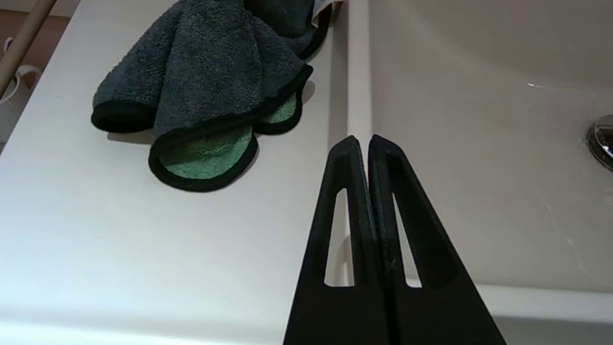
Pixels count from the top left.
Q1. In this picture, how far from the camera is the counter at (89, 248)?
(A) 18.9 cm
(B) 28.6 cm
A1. B

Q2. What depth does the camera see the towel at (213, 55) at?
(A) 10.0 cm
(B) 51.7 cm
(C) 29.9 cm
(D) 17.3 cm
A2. C

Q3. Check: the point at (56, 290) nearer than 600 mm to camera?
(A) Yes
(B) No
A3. A

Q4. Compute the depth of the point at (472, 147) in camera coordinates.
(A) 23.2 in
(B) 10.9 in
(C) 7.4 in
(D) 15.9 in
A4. D

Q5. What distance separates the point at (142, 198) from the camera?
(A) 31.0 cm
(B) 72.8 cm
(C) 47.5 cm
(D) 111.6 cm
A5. A

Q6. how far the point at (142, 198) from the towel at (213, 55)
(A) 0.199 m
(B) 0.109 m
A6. B

